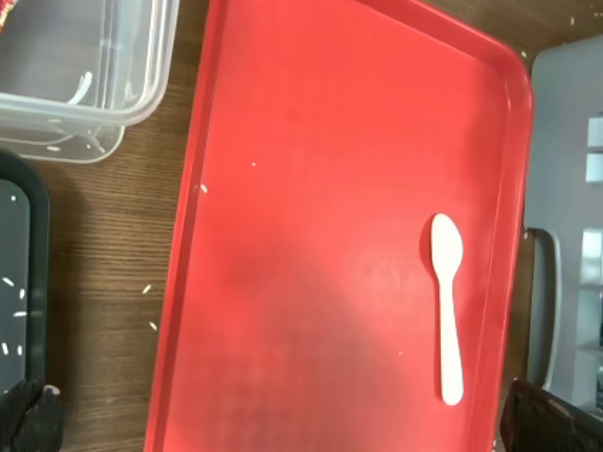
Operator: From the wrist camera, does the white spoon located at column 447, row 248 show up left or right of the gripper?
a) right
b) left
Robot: a
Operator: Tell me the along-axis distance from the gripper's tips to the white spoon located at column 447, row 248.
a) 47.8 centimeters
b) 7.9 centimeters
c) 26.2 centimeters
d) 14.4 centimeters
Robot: c
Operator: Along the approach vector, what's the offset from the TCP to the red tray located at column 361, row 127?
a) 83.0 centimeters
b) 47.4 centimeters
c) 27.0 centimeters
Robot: c
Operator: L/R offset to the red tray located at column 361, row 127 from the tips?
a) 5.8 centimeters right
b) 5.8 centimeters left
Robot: a
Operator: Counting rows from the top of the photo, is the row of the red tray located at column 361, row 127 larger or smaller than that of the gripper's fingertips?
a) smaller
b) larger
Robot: a
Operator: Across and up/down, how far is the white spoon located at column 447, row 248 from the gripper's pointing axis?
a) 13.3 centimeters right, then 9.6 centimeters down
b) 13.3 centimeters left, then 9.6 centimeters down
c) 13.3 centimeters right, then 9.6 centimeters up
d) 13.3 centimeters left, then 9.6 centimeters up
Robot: a
